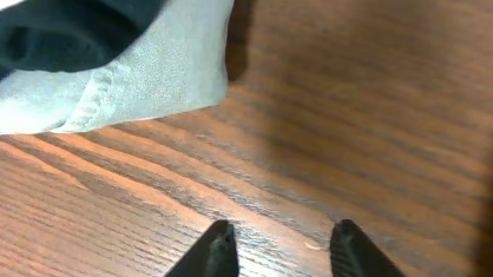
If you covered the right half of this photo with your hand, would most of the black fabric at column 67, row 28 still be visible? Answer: yes
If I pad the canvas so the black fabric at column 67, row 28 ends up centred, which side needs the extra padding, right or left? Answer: left
